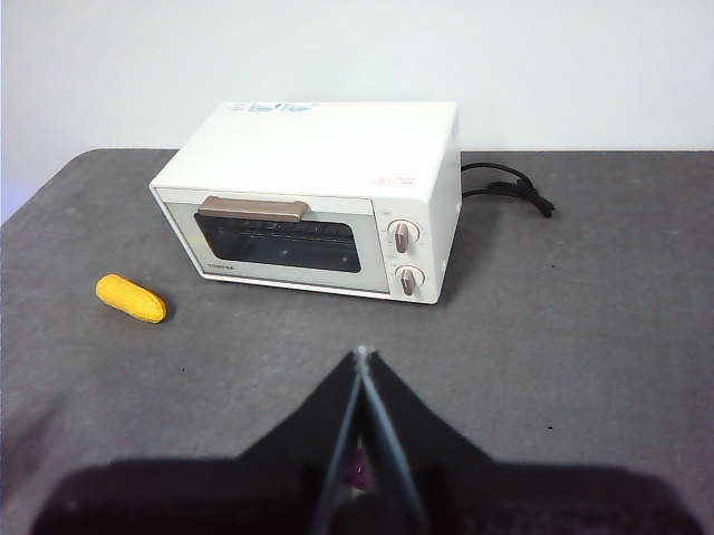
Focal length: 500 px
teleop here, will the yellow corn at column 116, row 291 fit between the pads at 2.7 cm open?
no

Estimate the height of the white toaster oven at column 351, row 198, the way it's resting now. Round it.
21 cm

